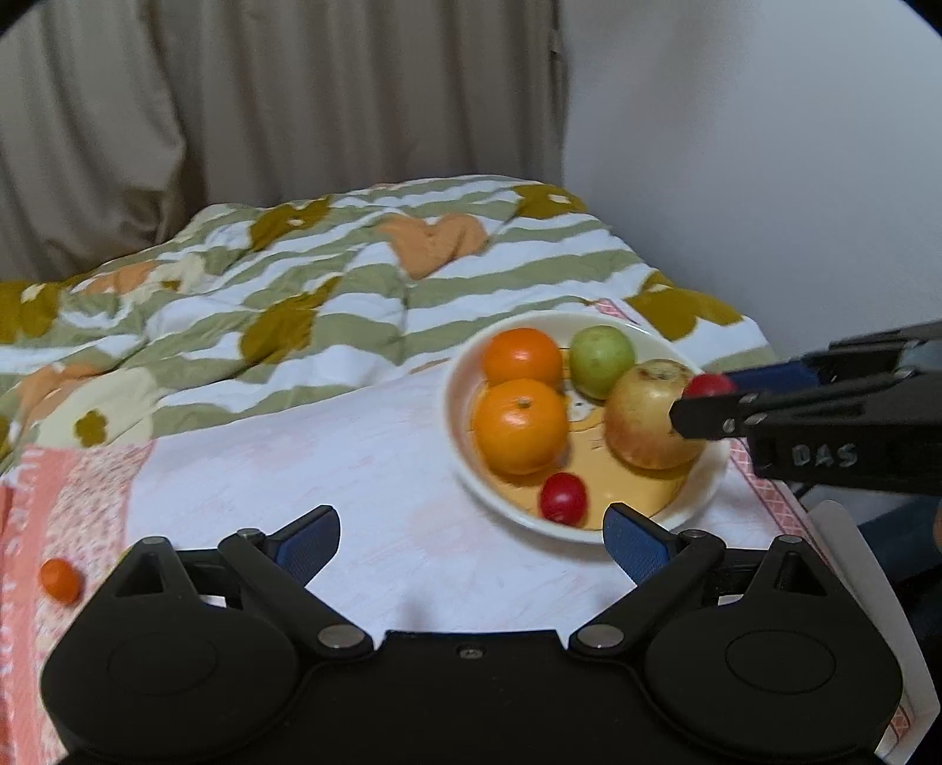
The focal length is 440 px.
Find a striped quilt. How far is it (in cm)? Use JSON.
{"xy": [259, 312], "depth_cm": 71.2}
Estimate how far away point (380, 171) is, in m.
1.191
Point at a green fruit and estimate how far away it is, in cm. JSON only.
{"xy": [600, 352], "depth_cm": 29.5}
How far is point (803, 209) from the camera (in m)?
0.529
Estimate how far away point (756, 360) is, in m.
0.502
